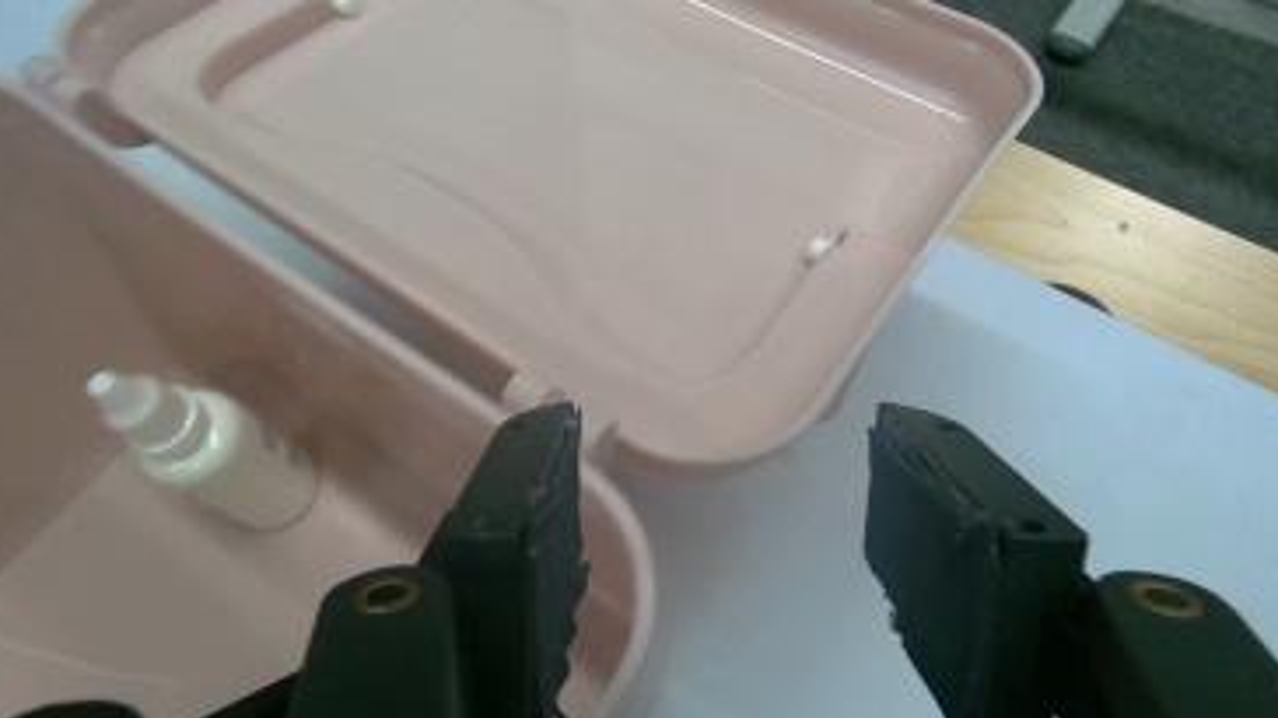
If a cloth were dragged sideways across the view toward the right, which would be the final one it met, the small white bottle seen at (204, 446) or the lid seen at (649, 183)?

The lid

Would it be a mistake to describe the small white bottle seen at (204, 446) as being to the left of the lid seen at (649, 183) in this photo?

No

